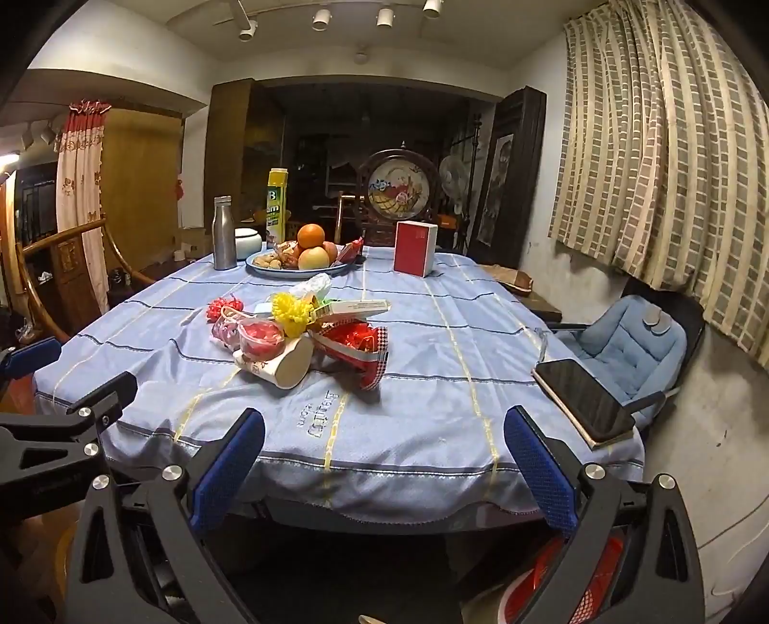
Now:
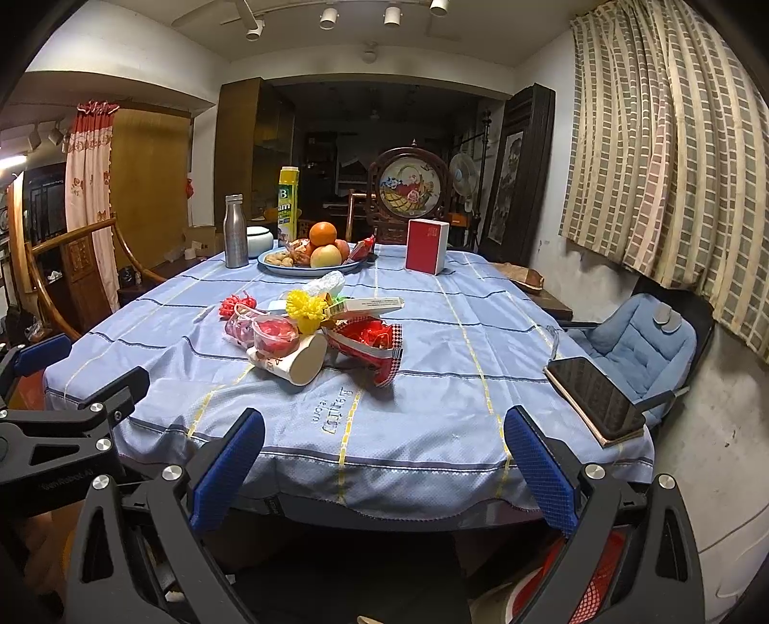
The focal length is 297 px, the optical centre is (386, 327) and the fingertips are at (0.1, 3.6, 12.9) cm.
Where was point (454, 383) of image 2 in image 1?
[441, 386]
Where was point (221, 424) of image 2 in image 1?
[208, 428]
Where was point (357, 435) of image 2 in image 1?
[342, 439]
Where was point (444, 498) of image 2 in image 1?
[431, 501]
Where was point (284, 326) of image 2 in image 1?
[270, 329]
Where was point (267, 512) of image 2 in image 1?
[255, 516]
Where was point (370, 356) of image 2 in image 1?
[356, 359]
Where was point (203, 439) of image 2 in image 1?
[189, 443]
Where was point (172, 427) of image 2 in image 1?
[159, 431]
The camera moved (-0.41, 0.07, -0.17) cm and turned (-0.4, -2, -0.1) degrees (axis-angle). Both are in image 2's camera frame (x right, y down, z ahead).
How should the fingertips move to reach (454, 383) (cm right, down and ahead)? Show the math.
In image 1: (441, 386)
Lens distortion: small
Without the rotation = (441, 386) rotated by (0.4, 2, 0.1) degrees = (452, 384)
Parallax in x = 452 - 454 = -2 px, too small to triangulate
Depth ≈ 36.8 cm
Right of the camera ≈ 8.7 cm
Down from the camera ≈ 7.2 cm
From the fingertips = (right, down, depth) - fingertips = (8.7, 7.2, 36.8) - (0.1, 3.6, 12.9) = (8.6, 3.6, 23.9) cm
Between the fingers? no
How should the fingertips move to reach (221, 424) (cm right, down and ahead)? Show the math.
In image 1: (208, 428)
Lens distortion: too large to triangulate
Depth ≈ 24.6 cm
Right of the camera ≈ -16.1 cm
Down from the camera ≈ 9.5 cm
From the fingertips = (right, down, depth) - fingertips = (-16.1, 9.5, 24.6) - (0.1, 3.6, 12.9) = (-16.2, 5.9, 11.7) cm
Between the fingers? no
